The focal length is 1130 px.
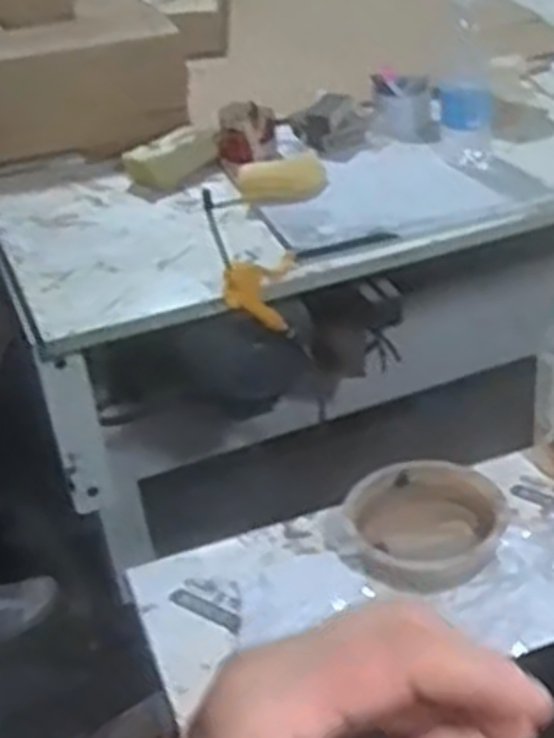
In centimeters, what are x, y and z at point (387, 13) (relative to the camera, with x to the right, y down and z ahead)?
(19.4, -62.0, 198.2)

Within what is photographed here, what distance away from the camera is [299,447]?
241.6cm

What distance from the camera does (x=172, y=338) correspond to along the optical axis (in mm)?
1559

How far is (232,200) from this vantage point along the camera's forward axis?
1.50 meters

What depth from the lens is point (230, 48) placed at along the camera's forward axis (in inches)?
79.65

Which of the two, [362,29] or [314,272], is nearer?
[314,272]

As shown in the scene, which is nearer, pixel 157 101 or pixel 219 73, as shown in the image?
pixel 157 101

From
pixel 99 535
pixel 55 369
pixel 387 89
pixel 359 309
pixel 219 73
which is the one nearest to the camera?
pixel 55 369

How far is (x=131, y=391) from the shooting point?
1.76 metres

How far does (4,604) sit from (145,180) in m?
1.10

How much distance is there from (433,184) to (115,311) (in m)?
0.48

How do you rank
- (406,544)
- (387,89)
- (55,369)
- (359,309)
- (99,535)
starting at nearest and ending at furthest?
1. (406,544)
2. (55,369)
3. (359,309)
4. (387,89)
5. (99,535)

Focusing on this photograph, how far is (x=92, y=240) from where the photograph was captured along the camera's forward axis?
1.51 metres

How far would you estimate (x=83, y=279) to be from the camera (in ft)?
4.69

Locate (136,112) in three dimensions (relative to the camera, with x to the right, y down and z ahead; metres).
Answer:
(-0.208, -0.384, 1.732)

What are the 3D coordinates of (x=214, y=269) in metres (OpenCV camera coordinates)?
(-0.075, -0.121, 1.395)

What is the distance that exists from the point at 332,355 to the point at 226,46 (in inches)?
28.83

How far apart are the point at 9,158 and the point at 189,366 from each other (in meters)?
0.46

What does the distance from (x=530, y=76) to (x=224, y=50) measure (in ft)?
1.93

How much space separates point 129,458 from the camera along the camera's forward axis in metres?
1.96

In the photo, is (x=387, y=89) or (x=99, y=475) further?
(x=387, y=89)

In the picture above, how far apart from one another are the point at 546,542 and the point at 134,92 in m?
1.08

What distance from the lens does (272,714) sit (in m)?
0.29
